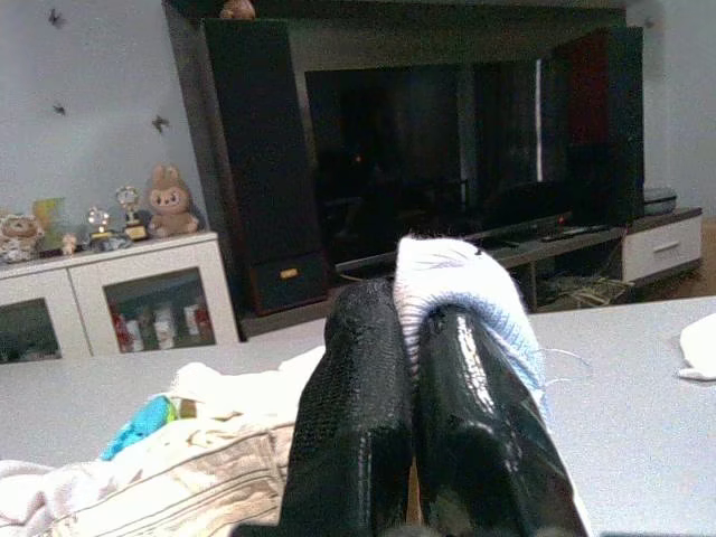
Which is more close to camera, the point at (72,330) or the point at (481,339)? the point at (481,339)
Estimate the true distance between the point at (450,371) and the point at (422,314). 16 mm
Give me the range from the camera to the point at (450,371). 67 mm
Does the point at (422,314) or the point at (710,378) sit farther from the camera? the point at (710,378)
Give me the depth of the point at (448,261). 86 mm
From this vantage point, how far off is the point at (213,276)? 1269 mm
Calculate the distance from the point at (213,276) to the point at (448,261). 1256 mm
